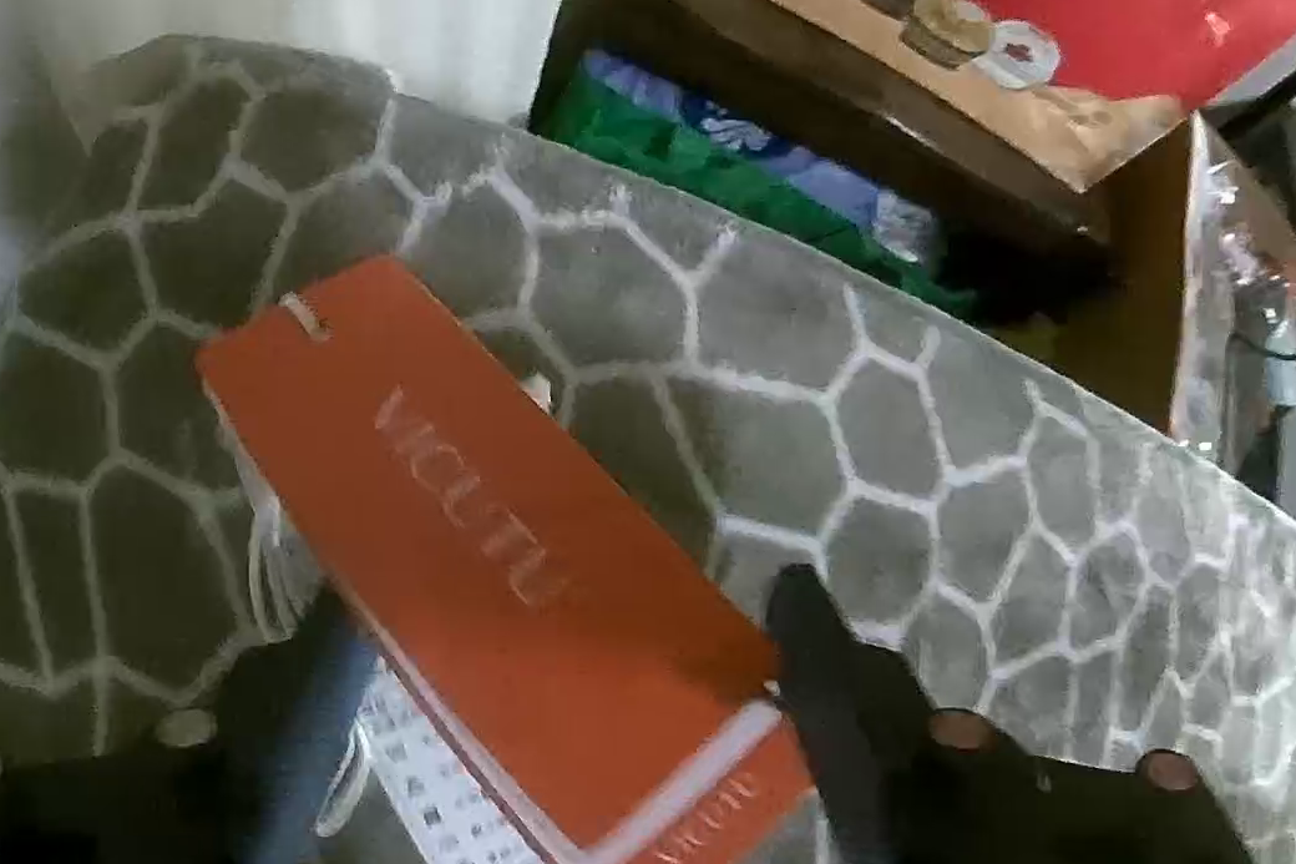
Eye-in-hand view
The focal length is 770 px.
Give me the width of the red packet at pixel (573, 656), please. Give it in centimetres.
4.1
Camera distance of the red packet at pixel (573, 656) (centimetres)?
9.7
